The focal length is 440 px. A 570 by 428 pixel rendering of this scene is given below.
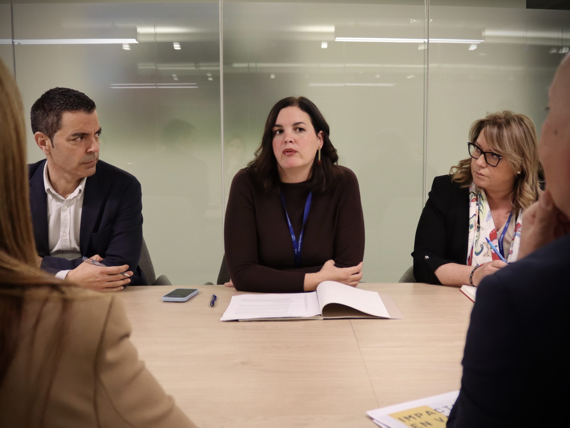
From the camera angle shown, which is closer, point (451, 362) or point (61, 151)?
point (451, 362)

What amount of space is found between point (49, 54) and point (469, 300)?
13.3 ft

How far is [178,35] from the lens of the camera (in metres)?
4.05

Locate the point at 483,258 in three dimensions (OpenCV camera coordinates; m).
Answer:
(1.05, 0.23, 2.33)

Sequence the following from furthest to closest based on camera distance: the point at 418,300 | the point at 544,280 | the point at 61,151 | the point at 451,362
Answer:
the point at 61,151 → the point at 418,300 → the point at 451,362 → the point at 544,280

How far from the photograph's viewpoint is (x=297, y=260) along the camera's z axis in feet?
7.54

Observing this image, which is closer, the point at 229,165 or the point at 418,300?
the point at 418,300

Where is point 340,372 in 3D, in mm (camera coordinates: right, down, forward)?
(154, 439, 1215)

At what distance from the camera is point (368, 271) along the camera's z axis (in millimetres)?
4256

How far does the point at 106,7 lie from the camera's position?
13.2 feet

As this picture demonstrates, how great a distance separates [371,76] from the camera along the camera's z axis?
13.6 ft

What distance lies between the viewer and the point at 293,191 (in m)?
2.41

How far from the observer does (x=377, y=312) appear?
1680 millimetres

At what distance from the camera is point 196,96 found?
4.09 meters

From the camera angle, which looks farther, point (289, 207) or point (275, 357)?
point (289, 207)

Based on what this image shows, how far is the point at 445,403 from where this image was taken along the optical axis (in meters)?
1.05

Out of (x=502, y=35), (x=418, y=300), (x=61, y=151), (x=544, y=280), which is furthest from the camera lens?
(x=502, y=35)

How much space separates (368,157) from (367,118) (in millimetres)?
372

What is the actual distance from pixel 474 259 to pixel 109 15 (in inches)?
147

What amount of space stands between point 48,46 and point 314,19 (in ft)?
8.03

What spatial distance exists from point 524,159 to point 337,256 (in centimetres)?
111

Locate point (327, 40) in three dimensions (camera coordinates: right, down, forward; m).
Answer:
(0.39, -1.62, 4.10)

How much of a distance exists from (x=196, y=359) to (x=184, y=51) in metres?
3.44
